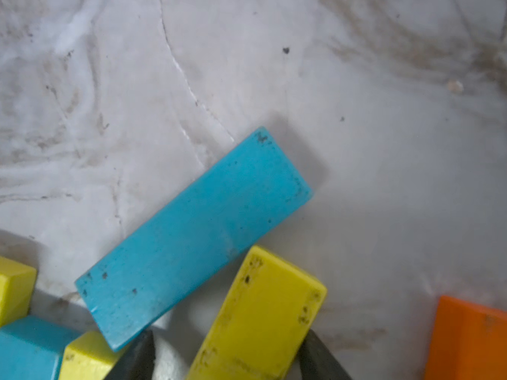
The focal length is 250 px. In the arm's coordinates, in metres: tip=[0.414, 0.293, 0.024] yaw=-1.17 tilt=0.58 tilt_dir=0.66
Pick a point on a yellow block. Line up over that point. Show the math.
Yellow block: at (253, 329)
Where the gripper would land: (228, 345)
Error right in the image ~ 0.010 m
Error up in the image ~ 0.010 m
Image right, in the arm's axes = (cos(yaw), sin(yaw)) = (cos(-1.17), sin(-1.17)) = (0.390, -0.921)
Image up, in the arm's axes = (-sin(yaw), cos(yaw)) = (0.921, 0.390)
Move = error right * image right + error up * image up = 0.010 * (0.390, -0.921) + 0.010 * (0.921, 0.390) = (0.013, -0.005) m
Target = tip + move = (0.414, 0.293) + (0.013, -0.005) = (0.427, 0.288) m
Length of the move = sqrt(0.013**2 + (-0.005)**2) = 0.014 m
Lined up before the move (within 0.02 m)? 0.014 < 0.02, so yes
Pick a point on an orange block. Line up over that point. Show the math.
Orange block: at (505, 367)
Where the gripper would land: (228, 345)
Error right in the image ~ 0.085 m
Error up in the image ~ 0.002 m
Image right, in the arm's axes = (cos(yaw), sin(yaw)) = (cos(-1.17), sin(-1.17)) = (0.390, -0.921)
Image up, in the arm's axes = (-sin(yaw), cos(yaw)) = (0.921, 0.390)
Move = error right * image right + error up * image up = 0.085 * (0.390, -0.921) + 0.002 * (0.921, 0.390) = (0.035, -0.078) m
Target = tip + move = (0.414, 0.293) + (0.035, -0.078) = (0.449, 0.215) m
Length of the move = sqrt(0.035**2 + (-0.078)**2) = 0.085 m
Lined up before the move (within 0.02 m)? 0.085 >= 0.02, so no
